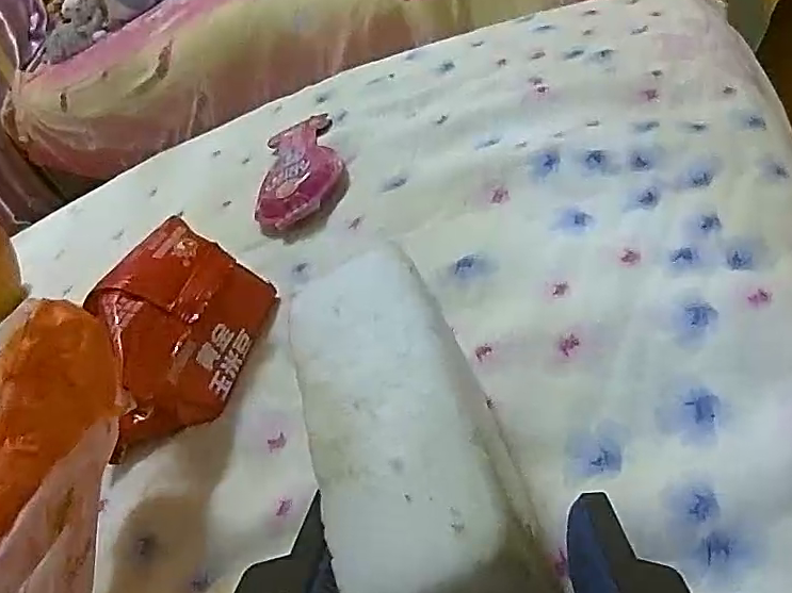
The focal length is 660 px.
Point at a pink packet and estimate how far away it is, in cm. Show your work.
Position in the image: (297, 173)
Opposite edges: (257, 195), (339, 156)
Apparent size = sqrt((339 - 257)**2 + (195 - 156)**2) = 91 px
True size ~ 4.0 cm
Distance = focal length * true size / apparent size = 660 * 4.0 / 91 = 29.0 cm
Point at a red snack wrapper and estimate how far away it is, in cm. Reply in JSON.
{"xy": [181, 332], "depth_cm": 19.8}
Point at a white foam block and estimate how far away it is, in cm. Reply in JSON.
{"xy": [404, 440], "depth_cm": 10.1}
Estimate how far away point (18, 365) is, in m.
0.14
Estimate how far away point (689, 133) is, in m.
0.21
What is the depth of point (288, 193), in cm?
26.5
